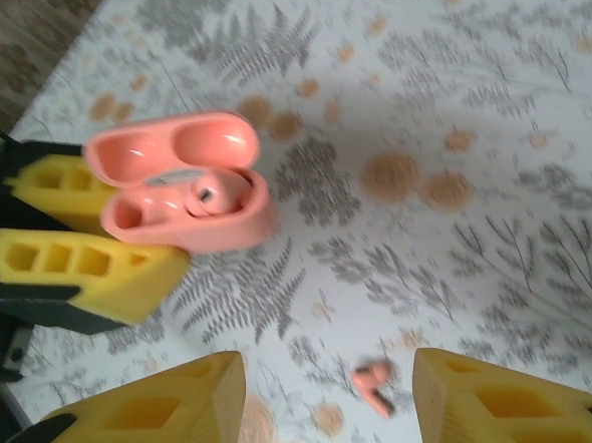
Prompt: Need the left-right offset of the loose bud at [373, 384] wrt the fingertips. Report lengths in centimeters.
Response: My estimate is 2.9cm right.

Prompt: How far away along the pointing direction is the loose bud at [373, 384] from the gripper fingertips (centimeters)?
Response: About 9.9cm.

